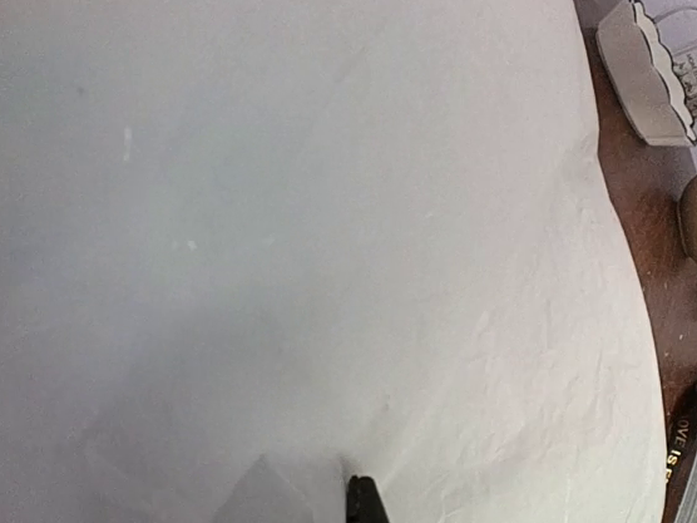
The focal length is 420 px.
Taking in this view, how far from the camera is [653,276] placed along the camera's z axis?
25.4 cm

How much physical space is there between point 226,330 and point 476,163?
0.11 m

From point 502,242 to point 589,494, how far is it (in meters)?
0.14

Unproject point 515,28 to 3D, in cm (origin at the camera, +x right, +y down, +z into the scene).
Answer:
(9.3, -13.0, 19.9)

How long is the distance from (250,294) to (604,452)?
0.675 feet

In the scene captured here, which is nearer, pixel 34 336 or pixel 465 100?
pixel 34 336

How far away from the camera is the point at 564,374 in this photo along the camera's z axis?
6.46 inches

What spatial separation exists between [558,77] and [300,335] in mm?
223

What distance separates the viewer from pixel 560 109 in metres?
0.21

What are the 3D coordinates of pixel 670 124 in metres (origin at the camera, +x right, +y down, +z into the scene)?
(0.246, -0.107, 0.248)

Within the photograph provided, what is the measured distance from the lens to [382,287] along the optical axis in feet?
0.37

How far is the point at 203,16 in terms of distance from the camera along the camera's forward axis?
0.324ft

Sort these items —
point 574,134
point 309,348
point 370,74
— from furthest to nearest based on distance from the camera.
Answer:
point 574,134 → point 370,74 → point 309,348

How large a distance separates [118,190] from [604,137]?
0.28m

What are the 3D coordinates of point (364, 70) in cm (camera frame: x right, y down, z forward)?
(0.5, -6.2, 12.9)

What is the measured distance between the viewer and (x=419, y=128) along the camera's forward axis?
0.450 ft

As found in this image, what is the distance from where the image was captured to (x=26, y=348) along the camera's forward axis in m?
0.07

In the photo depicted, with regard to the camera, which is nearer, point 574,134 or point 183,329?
point 183,329

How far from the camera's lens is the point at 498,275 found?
5.76 inches

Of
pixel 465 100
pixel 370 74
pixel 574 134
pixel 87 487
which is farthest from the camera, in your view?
pixel 574 134

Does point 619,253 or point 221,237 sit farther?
point 619,253

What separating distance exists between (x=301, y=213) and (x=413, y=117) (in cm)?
5.9

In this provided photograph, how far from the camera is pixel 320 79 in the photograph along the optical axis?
0.385 feet
